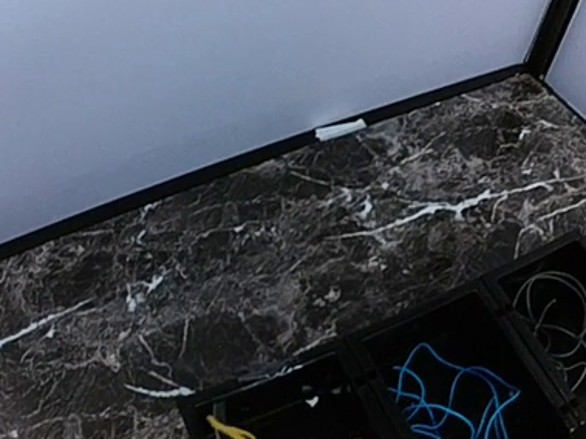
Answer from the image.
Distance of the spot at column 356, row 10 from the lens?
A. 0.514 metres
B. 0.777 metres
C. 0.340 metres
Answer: A
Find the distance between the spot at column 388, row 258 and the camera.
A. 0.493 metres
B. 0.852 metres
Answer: A
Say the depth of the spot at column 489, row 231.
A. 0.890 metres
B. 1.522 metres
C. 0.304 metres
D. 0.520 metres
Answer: D
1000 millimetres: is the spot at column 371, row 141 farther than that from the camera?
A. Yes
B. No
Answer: B
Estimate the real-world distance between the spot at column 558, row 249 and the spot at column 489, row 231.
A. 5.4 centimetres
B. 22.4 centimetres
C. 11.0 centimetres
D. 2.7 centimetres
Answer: C
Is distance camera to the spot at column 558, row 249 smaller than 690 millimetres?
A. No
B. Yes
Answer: B
